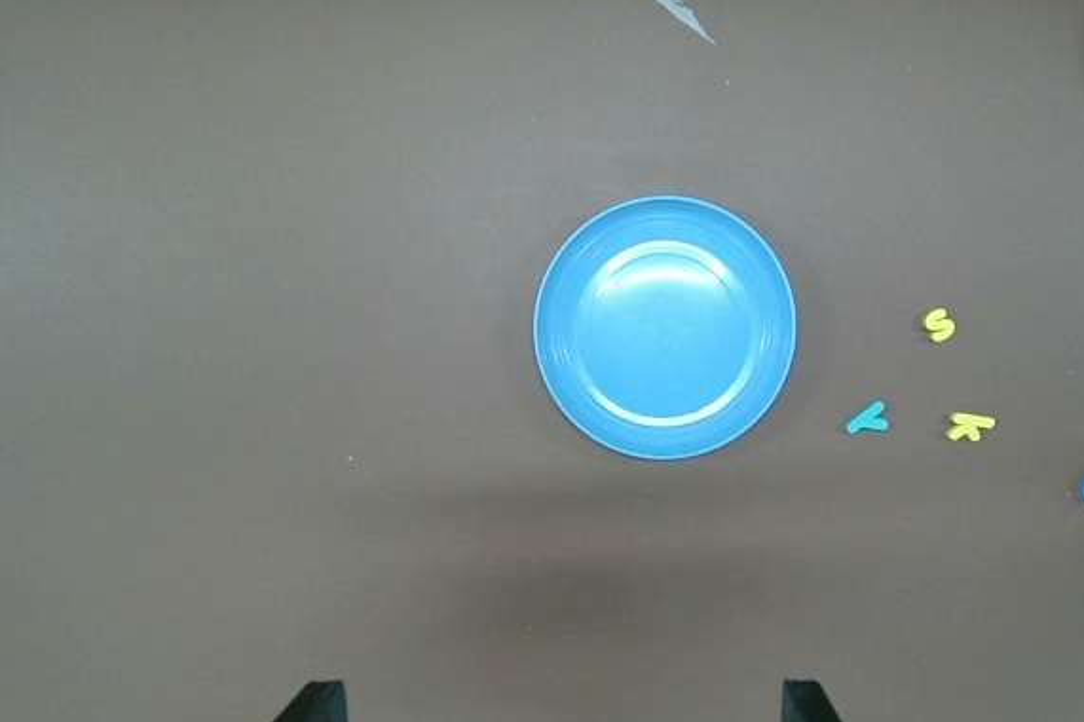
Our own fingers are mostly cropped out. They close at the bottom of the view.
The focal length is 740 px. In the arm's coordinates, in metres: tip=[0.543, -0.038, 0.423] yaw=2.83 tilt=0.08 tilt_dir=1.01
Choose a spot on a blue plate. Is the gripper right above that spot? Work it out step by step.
Blue plate: pixel (665, 304)
Spot straight below the gripper: (610, 411)
Gap right in the image ≈ 0.043 m
Gap up in the image ≈ 0.081 m
Image right, in the arm's axes = (cos(yaw), sin(yaw)) = (cos(2.83), sin(2.83)) = (-0.952, 0.307)
Image up, in the arm's axes = (-sin(yaw), cos(yaw)) = (-0.307, -0.952)
Move = gap right × image right + gap up × image up = 0.043 × (-0.952, 0.307) + 0.081 × (-0.307, -0.952) = (-0.066, -0.064) m
Target = tip + move = (0.543, -0.038) + (-0.066, -0.064) = (0.477, -0.102) m
Length of the move = √((-0.066)² + (-0.064)²) = 0.092 m
Lined up (within 0.02 m)? 0.092 ≥ 0.02, so no
